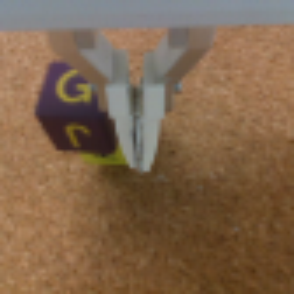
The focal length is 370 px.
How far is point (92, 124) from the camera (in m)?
0.179
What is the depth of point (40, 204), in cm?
23.0
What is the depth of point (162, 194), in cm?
22.8
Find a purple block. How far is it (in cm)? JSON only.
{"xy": [68, 110], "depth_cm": 17.6}
